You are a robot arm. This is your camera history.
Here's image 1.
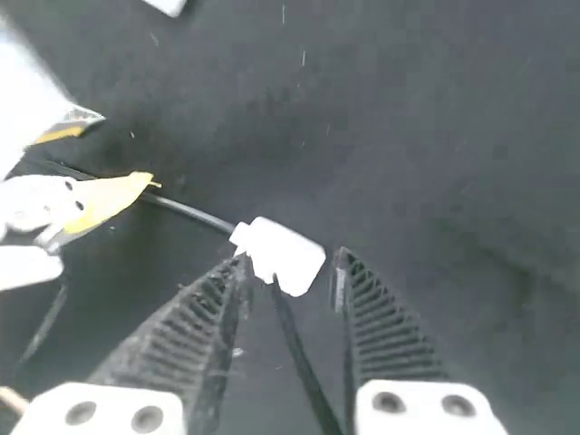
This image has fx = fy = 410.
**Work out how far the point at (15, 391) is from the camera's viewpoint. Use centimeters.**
26.5 cm

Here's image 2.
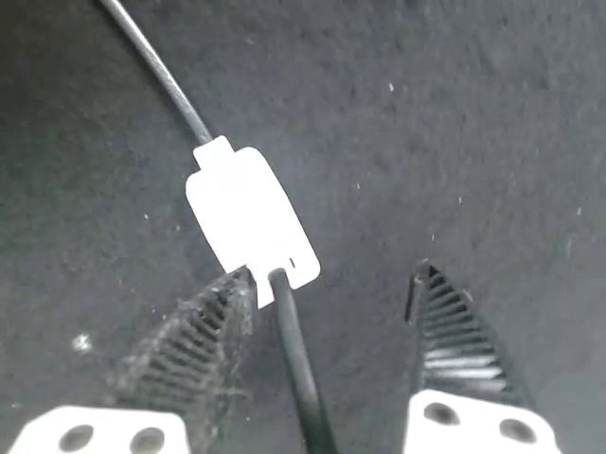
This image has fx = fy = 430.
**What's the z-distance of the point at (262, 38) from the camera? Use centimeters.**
14.0 cm

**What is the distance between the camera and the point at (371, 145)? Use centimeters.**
16.2 cm

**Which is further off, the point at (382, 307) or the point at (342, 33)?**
The point at (382, 307)

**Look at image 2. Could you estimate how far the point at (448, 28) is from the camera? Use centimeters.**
15.7 cm

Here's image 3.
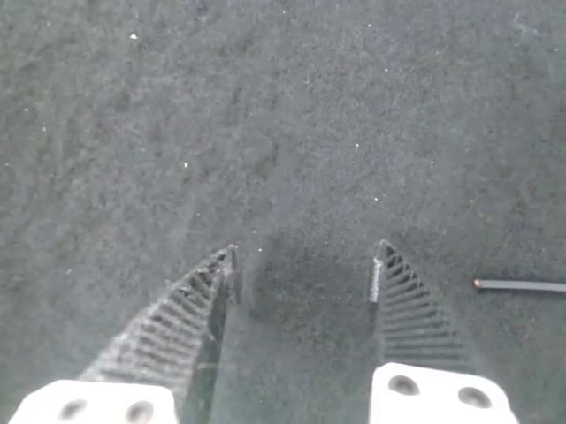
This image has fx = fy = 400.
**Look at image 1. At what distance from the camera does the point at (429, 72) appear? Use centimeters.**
24.9 cm

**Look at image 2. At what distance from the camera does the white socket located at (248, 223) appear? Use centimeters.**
12.8 cm

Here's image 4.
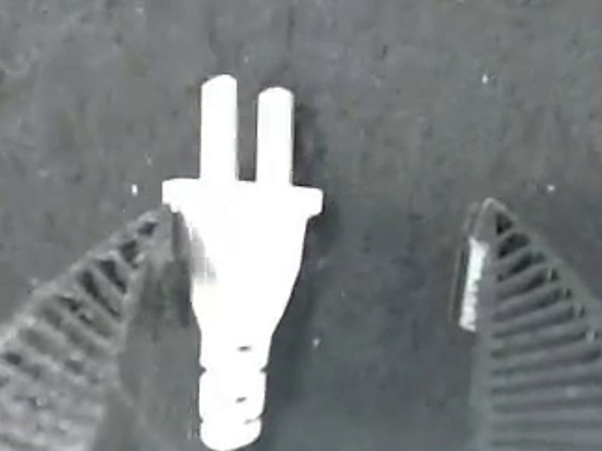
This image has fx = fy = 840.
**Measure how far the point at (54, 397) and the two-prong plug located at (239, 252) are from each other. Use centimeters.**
3.4 cm

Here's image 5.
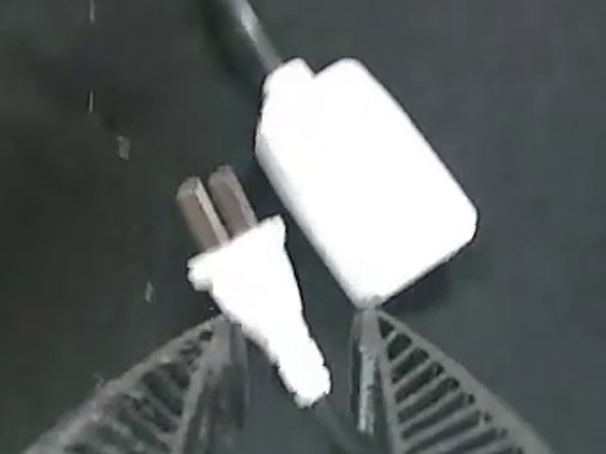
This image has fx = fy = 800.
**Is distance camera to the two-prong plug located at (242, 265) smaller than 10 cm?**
No

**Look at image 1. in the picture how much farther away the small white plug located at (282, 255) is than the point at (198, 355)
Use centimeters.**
16.9 cm

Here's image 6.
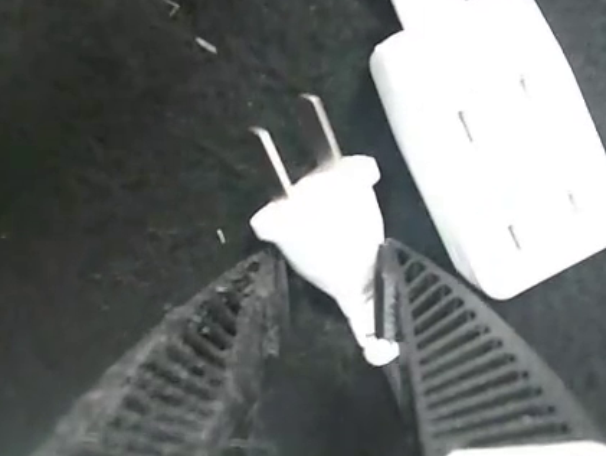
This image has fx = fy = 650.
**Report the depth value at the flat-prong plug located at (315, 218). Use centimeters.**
11.1 cm

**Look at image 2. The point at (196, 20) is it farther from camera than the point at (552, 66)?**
No

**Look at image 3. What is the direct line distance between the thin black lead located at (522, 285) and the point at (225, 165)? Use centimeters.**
10.8 cm

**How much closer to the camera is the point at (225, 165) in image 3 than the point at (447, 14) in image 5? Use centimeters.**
6.8 cm

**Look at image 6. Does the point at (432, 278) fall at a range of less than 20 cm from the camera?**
Yes

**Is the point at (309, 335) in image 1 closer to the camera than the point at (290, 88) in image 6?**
No

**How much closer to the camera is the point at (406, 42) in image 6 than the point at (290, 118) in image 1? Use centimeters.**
14.3 cm

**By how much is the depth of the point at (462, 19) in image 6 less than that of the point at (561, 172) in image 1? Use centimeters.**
16.1 cm

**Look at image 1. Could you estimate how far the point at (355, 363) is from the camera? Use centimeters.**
8.5 cm

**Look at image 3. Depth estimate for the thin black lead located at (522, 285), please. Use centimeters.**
13.5 cm

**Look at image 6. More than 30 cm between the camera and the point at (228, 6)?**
No

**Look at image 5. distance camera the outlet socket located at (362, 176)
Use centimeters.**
16.9 cm

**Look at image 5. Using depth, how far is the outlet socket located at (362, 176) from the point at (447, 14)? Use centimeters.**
6.0 cm

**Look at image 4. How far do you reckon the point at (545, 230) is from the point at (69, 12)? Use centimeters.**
8.2 cm

